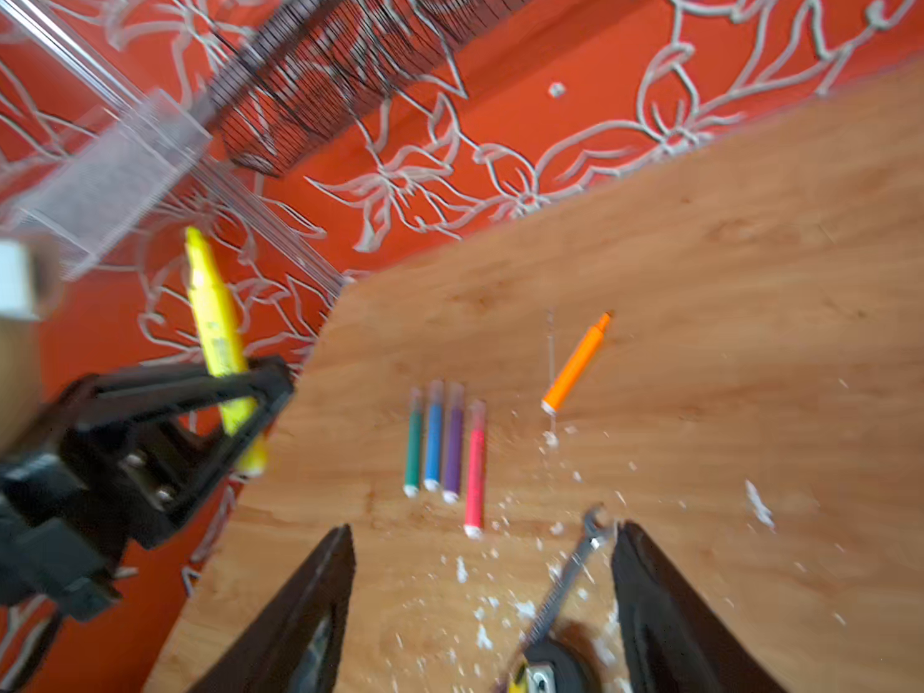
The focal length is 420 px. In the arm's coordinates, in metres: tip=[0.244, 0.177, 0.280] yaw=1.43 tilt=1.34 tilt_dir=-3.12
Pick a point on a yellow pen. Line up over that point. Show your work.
Yellow pen: pixel (213, 309)
Where the gripper would land: (746, 689)
Error right in the picture ~ -0.121 m
Error up in the picture ~ 0.109 m
Picture right, in the arm's axes = (cos(yaw), sin(yaw)) = (cos(1.43), sin(1.43)) = (0.140, 0.990)
Picture up, in the arm's axes = (-sin(yaw), cos(yaw)) = (-0.990, 0.140)
Move = error right * picture right + error up * picture up = -0.121 * (0.140, 0.990) + 0.109 * (-0.990, 0.140) = (-0.125, -0.105) m
Target = tip + move = (0.244, 0.177) + (-0.125, -0.105) = (0.119, 0.072) m
Distance to move = sqrt((-0.125)**2 + (-0.105)**2) = 0.163 m
Lined up to begin with (within 0.02 m)? 0.163 >= 0.02, so no
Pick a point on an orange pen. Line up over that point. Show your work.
Orange pen: pixel (592, 338)
Where the gripper would land: (746, 689)
Error right in the picture ~ -0.032 m
Error up in the picture ~ 0.267 m
Picture right, in the arm's axes = (cos(yaw), sin(yaw)) = (cos(1.43), sin(1.43)) = (0.140, 0.990)
Picture up, in the arm's axes = (-sin(yaw), cos(yaw)) = (-0.990, 0.140)
Move = error right * picture right + error up * picture up = -0.032 * (0.140, 0.990) + 0.267 * (-0.990, 0.140) = (-0.269, 0.006) m
Target = tip + move = (0.244, 0.177) + (-0.269, 0.006) = (-0.025, 0.183) m
Distance to move = sqrt((-0.269)**2 + 0.006**2) = 0.269 m
Lined up to begin with (within 0.02 m)? 0.269 >= 0.02, so no
